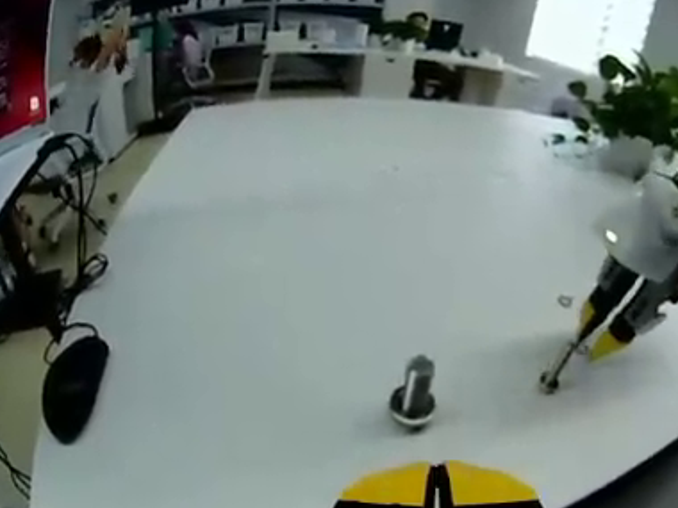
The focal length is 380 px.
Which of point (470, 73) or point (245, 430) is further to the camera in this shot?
point (470, 73)

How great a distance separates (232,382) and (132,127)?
13.192 ft

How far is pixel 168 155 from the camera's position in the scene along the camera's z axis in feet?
2.502

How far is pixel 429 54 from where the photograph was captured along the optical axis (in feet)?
9.859

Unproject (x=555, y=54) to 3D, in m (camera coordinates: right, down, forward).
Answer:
(2.445, -2.566, 3.606)

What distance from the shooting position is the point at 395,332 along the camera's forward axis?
360mm

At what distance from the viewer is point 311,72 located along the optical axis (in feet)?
15.213

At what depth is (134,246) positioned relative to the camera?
48.5 centimetres

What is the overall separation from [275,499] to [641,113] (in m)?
1.084

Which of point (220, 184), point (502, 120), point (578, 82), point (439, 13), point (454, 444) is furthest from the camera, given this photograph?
point (439, 13)

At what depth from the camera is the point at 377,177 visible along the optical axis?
651mm

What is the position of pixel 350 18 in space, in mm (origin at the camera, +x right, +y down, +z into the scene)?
(-36, -3344, 4644)

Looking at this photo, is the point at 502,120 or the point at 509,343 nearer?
the point at 509,343

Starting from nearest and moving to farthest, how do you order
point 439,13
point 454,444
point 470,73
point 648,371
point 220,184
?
point 454,444, point 648,371, point 220,184, point 470,73, point 439,13

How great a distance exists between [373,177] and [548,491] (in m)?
0.547

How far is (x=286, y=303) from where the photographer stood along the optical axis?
15.46 inches

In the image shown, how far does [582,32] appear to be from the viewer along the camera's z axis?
3.194 meters

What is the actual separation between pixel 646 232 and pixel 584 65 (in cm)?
461.1

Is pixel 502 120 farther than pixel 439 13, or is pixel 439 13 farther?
pixel 439 13

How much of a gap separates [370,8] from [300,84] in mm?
1511

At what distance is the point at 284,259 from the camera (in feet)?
1.491

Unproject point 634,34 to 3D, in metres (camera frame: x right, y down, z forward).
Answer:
(2.768, -2.423, 2.493)

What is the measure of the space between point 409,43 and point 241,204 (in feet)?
10.897
